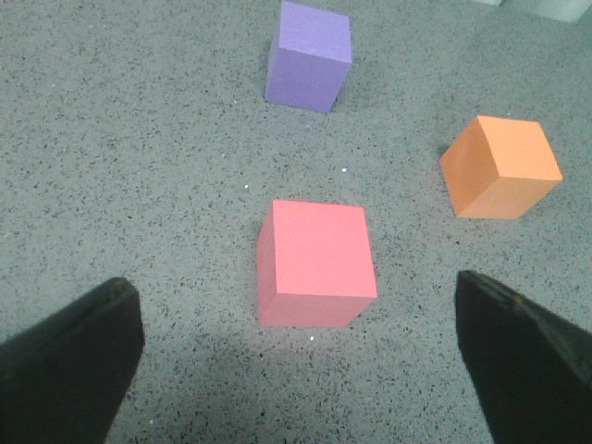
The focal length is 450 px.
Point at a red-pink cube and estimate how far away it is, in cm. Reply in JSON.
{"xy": [315, 268], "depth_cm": 26.1}
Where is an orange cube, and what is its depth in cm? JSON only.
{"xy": [500, 166], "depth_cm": 34.4}
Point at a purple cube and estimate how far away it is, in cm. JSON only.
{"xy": [309, 64], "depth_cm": 36.9}
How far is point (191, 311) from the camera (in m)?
0.292
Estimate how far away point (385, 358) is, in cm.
30.7
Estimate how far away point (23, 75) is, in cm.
35.7
